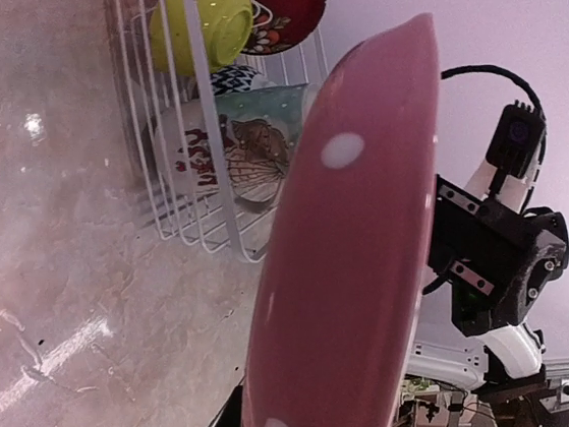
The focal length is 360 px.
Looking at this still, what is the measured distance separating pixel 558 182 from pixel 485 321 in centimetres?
44.9

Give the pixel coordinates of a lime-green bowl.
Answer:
(206, 21)

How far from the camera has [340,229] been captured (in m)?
0.060

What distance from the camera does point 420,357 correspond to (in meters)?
0.497

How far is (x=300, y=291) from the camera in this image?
61mm

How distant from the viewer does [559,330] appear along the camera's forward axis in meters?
0.577

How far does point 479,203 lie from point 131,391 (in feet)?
1.069

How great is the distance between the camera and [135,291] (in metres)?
0.303

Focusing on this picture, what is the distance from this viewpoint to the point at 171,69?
246mm

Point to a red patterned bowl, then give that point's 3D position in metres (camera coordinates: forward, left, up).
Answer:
(287, 11), at (0.395, -0.004, 0.248)

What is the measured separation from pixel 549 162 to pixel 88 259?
2.189 feet

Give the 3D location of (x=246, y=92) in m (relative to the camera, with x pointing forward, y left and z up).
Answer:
(0.282, 0.031, 0.099)

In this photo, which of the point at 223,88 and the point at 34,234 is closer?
the point at 34,234

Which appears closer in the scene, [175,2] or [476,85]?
[175,2]

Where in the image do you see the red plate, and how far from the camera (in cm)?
(348, 260), 5.8 cm

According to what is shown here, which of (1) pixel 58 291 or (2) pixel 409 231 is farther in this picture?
(1) pixel 58 291

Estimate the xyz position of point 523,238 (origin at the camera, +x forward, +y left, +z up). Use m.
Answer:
(0.204, -0.160, -0.016)

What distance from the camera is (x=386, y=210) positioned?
57 mm

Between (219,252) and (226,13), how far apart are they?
0.886 ft

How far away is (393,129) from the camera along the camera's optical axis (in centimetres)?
6.1
